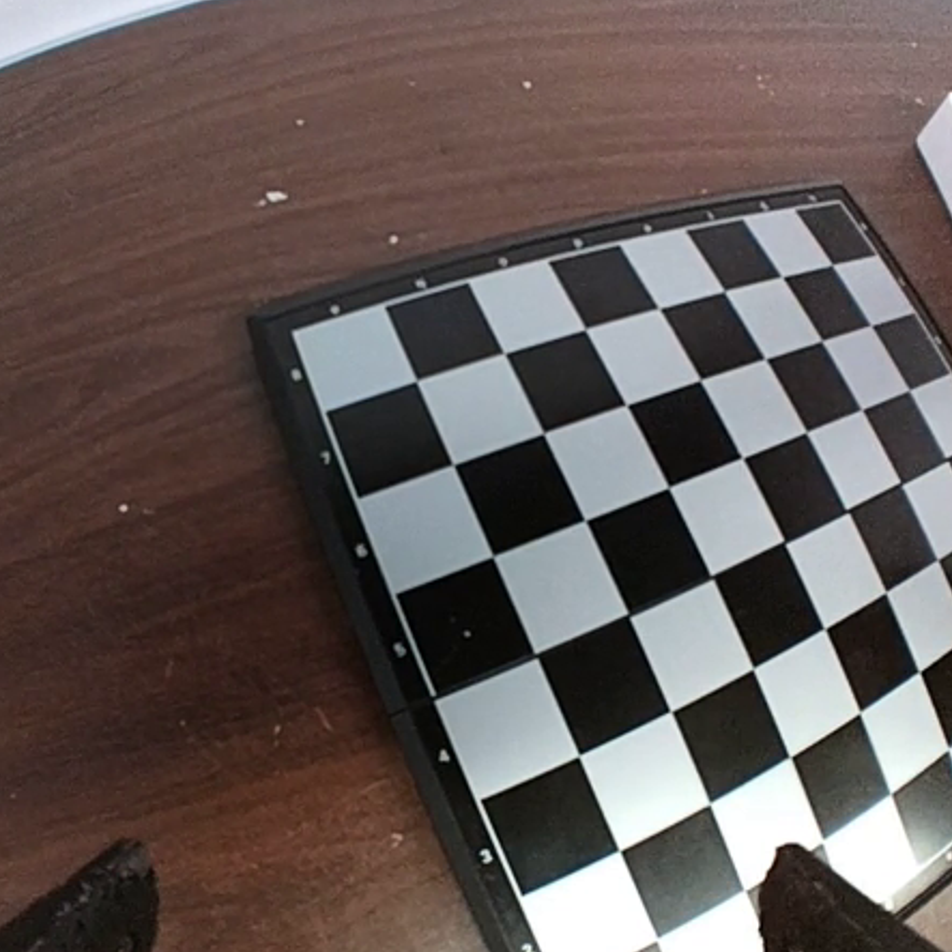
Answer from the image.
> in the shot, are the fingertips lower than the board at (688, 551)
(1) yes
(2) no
(1) yes
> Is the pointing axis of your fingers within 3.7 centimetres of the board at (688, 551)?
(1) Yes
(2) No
(2) No
